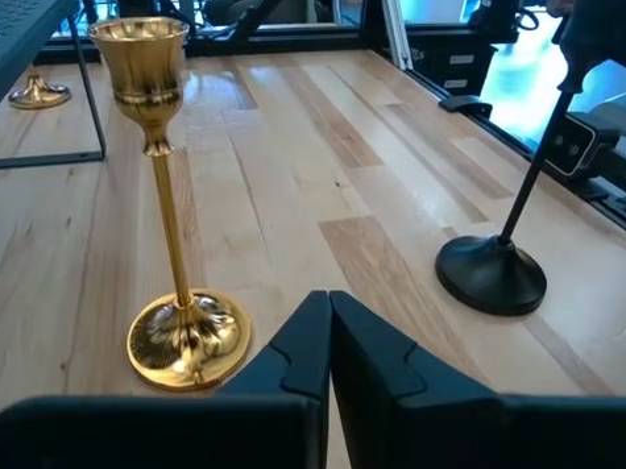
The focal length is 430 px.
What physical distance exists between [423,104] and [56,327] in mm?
497

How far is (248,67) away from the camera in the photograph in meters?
0.659

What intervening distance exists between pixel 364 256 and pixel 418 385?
10.07 inches

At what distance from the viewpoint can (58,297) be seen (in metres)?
0.264

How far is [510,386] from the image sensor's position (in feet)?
0.776

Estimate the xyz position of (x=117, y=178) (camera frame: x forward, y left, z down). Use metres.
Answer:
(0.381, 0.179, -0.051)

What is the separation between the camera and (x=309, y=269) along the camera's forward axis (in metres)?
0.301

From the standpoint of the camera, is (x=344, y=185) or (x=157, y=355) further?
(x=344, y=185)

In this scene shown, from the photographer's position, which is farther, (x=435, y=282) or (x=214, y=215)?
(x=214, y=215)

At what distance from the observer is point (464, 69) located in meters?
0.853

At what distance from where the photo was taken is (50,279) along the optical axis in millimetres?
276

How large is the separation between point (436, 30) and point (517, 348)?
0.718m

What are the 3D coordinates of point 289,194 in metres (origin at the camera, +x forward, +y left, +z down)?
(0.377, 0.021, -0.035)

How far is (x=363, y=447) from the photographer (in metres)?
0.074

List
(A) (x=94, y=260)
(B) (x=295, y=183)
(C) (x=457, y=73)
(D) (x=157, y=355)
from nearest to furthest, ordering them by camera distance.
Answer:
1. (D) (x=157, y=355)
2. (A) (x=94, y=260)
3. (B) (x=295, y=183)
4. (C) (x=457, y=73)

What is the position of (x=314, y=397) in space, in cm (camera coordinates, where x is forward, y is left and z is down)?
(5.8, 0.0, 2.2)

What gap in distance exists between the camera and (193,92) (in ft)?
1.835

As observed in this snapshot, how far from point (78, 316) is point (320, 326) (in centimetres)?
22.6

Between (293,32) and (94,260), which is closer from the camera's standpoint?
(94,260)

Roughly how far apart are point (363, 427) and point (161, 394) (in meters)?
0.176

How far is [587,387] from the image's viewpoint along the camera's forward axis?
24.0 centimetres

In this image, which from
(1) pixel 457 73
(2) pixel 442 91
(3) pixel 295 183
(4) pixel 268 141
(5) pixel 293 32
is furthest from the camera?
(1) pixel 457 73

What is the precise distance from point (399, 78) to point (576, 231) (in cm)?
38.5
